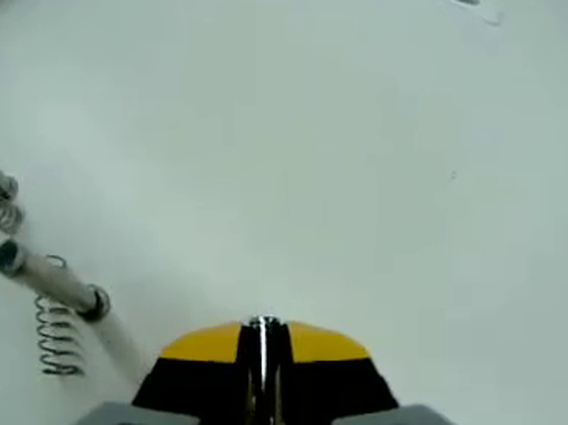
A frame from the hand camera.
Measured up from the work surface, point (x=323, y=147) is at 0.0 inches.
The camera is 5.3 inches above the work surface.
